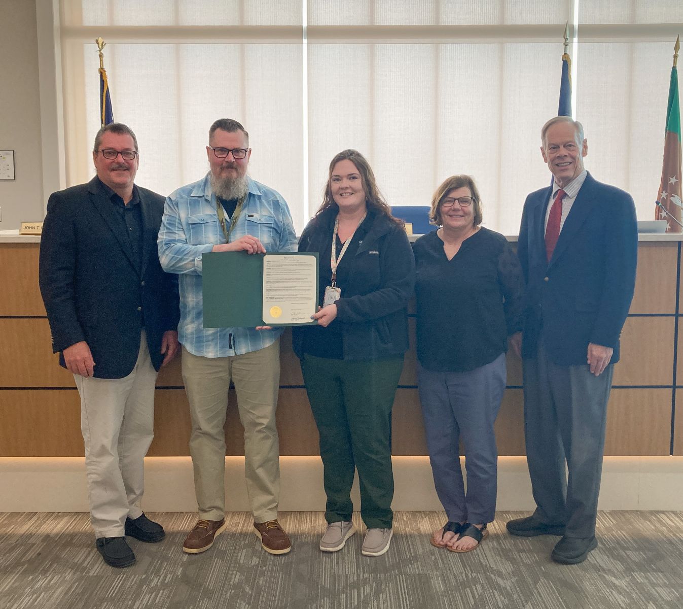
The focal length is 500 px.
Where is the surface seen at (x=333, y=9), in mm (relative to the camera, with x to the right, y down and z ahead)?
(-81, -2935, 4980)

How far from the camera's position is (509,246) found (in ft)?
6.97

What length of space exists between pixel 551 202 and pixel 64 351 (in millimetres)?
2097

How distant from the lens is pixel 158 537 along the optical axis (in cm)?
222

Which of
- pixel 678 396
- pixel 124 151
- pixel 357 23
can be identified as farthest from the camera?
pixel 357 23

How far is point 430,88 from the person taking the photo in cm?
505

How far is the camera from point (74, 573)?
199cm

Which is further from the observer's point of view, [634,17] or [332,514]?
[634,17]

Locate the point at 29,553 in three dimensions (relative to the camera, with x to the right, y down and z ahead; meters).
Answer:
(-1.34, 1.07, 2.14)

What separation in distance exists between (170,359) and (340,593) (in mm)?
1198

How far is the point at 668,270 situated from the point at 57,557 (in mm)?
3059

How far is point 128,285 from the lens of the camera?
6.57ft

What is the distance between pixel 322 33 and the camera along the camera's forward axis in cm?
500

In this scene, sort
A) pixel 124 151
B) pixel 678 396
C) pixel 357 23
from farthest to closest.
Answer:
pixel 357 23, pixel 678 396, pixel 124 151

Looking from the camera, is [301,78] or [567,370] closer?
[567,370]

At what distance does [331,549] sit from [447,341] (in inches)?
39.5

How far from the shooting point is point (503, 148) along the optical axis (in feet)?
16.7

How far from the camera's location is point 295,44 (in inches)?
197

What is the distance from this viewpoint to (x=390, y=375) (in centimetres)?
208

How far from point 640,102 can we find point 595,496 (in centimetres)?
462

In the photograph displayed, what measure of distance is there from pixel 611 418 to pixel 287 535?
5.51 feet

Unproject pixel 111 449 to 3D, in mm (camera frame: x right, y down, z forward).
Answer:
(-949, 599, 2059)

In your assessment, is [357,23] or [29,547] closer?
[29,547]
